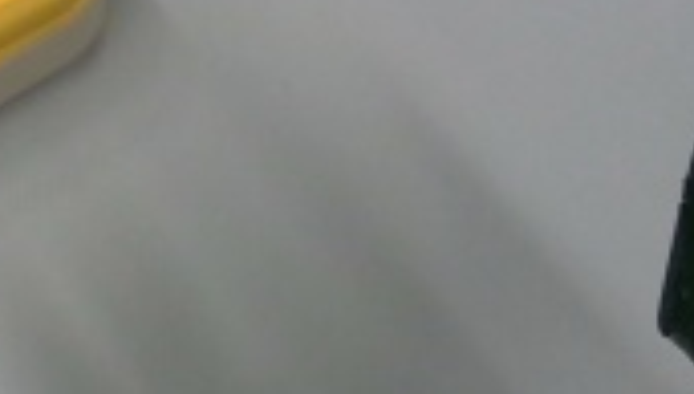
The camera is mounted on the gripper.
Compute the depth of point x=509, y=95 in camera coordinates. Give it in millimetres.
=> 245 millimetres
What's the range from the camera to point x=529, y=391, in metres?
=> 0.217 metres
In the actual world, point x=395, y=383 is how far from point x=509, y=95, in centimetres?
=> 8.5 centimetres
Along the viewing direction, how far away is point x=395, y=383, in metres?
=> 0.210 metres
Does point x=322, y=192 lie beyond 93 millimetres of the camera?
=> yes
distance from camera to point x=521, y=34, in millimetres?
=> 253 millimetres
